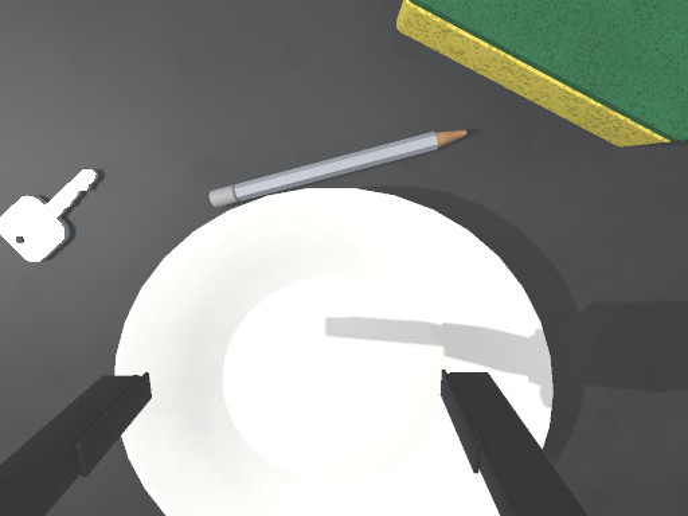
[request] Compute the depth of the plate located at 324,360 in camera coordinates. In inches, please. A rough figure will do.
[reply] It's about 8 in away.
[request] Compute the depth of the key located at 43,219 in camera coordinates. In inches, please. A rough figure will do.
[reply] It's about 7 in away.
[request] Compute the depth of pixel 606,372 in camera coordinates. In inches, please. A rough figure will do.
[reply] It's about 8 in away.
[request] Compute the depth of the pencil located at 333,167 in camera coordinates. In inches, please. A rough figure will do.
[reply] It's about 7 in away.
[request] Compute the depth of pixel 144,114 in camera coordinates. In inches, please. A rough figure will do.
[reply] It's about 7 in away.
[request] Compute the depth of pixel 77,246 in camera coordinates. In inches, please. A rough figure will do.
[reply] It's about 7 in away.
